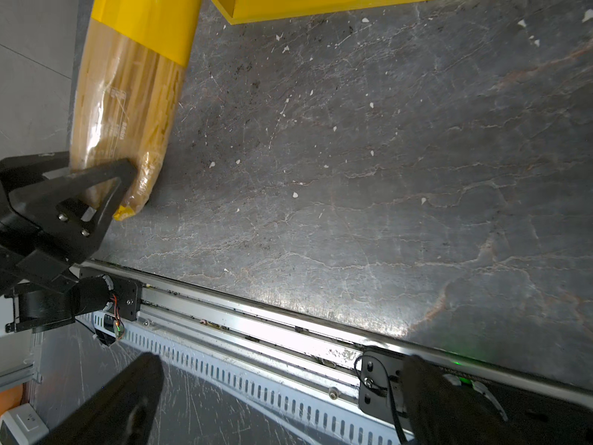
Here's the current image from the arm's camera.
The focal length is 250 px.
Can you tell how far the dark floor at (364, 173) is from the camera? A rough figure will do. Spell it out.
Thirty-two centimetres.
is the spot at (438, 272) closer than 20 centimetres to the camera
No.
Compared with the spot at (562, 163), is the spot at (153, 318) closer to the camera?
No.
